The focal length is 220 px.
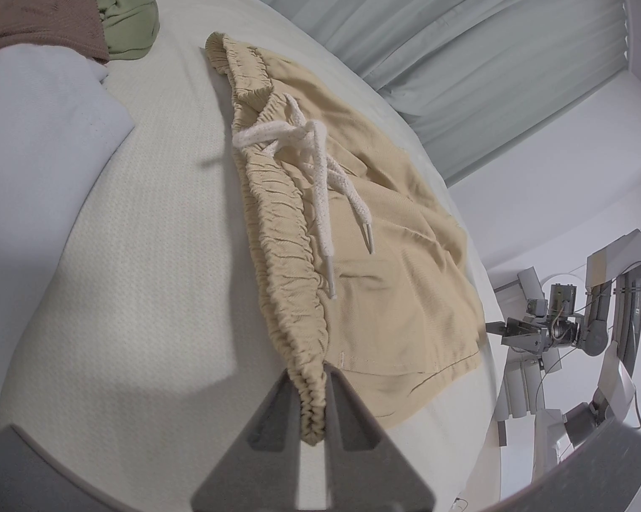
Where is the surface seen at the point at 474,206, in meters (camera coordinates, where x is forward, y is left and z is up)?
(1.772, -1.437, 0.458)

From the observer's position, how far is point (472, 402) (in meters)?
0.240

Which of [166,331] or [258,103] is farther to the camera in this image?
[258,103]

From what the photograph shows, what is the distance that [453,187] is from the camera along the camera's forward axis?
188.9 cm

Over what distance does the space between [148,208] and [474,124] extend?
2.013 m

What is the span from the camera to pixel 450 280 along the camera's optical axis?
0.907 ft

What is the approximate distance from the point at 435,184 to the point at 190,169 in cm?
79.4

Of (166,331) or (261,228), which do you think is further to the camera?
(261,228)

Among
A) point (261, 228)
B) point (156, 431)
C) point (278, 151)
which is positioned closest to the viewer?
point (156, 431)

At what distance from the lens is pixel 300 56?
0.342 metres

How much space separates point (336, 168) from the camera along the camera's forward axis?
0.133 m

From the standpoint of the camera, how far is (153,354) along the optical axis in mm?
59

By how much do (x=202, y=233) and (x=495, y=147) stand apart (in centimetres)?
233.9

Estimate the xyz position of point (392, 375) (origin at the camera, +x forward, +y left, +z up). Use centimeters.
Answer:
(12.6, -4.6, -7.6)

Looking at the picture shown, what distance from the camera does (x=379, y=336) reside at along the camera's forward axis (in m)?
0.131

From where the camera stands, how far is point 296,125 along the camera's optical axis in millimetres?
114

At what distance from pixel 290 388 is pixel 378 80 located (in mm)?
1436

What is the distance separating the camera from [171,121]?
3.90 inches

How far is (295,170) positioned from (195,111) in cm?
8.2

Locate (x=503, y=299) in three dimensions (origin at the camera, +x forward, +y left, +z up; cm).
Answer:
(188.1, -192.2, -45.4)

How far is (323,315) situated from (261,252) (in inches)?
1.54

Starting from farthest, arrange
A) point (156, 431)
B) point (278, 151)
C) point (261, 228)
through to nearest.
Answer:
point (278, 151) > point (261, 228) > point (156, 431)
